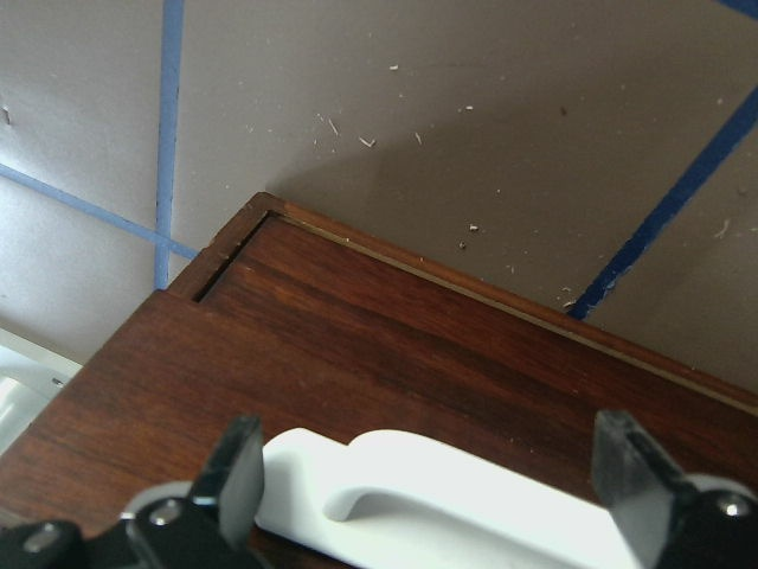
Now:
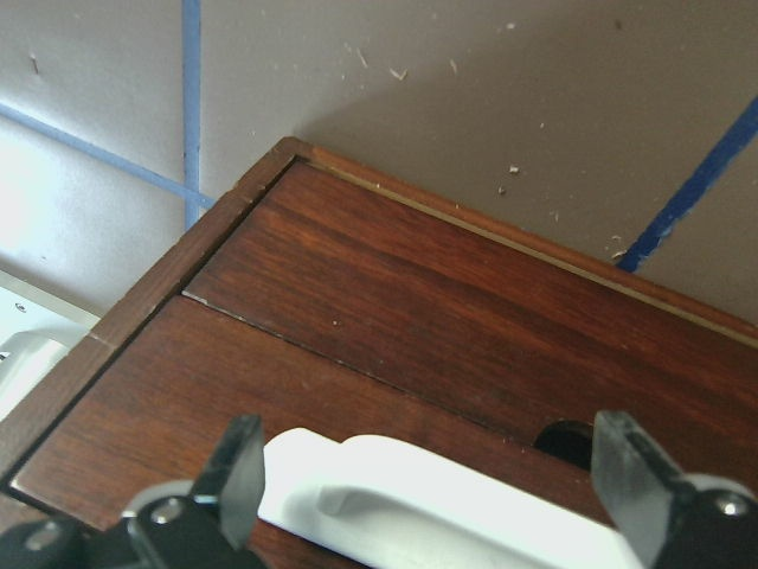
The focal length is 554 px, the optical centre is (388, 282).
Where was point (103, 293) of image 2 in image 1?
[66, 331]
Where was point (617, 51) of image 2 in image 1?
[564, 131]
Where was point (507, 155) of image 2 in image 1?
[467, 215]
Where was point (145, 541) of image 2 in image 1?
on the gripper
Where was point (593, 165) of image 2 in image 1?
[545, 226]
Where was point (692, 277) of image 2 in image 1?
[633, 325]
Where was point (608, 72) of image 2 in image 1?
[556, 149]
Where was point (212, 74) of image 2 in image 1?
[188, 132]
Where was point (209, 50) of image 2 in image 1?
[185, 111]
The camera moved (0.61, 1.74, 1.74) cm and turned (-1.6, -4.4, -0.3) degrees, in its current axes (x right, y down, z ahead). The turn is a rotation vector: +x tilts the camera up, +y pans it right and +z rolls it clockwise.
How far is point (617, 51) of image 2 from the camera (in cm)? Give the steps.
In image 1: (564, 131)
Lens distortion: small
Corrected for the turn = (564, 131) rotated by (1.6, 4.4, 0.3) degrees = (615, 111)
Disparity in y = 111 − 51 = 60 px
Pixels from centre = 111 − 282 = -171 px
Depth = (focal length × move down − pixels from centre × move ahead) ÷ disparity = (554 × 1.74 − (-171) × 1.74) ÷ 60 = (963.96 − (-297.54)) ÷ 60 = 1261.5 ÷ 60 = 21.0 cm
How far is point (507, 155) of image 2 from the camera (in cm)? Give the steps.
In image 1: (467, 215)
Lens distortion: small
Corrected for the turn = (467, 215) rotated by (1.6, 4.4, 0.3) degrees = (512, 199)
Disparity in y = 199 − 155 = 44 px
Pixels from centre = 199 − 282 = -83 px
Depth = (focal length × move down − pixels from centre × move ahead) ÷ disparity = (554 × 1.74 − (-83) × 1.74) ÷ 44 = (963.96 − (-144.42)) ÷ 44 = 1108.38 ÷ 44 = 25.2 cm
